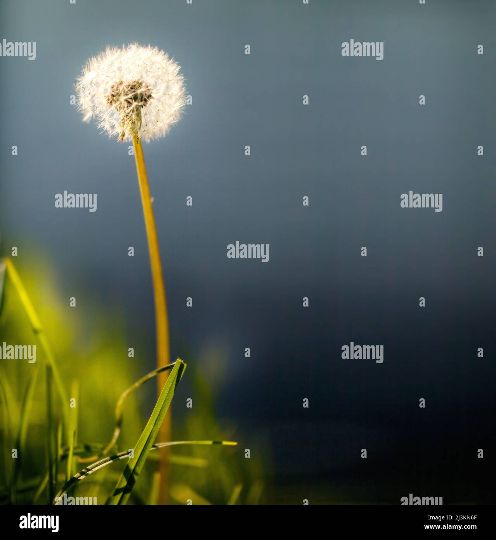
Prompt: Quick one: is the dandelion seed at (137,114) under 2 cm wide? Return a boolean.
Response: False

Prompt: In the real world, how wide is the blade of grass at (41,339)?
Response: 0.4 cm

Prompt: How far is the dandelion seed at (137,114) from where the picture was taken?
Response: 23.9 cm

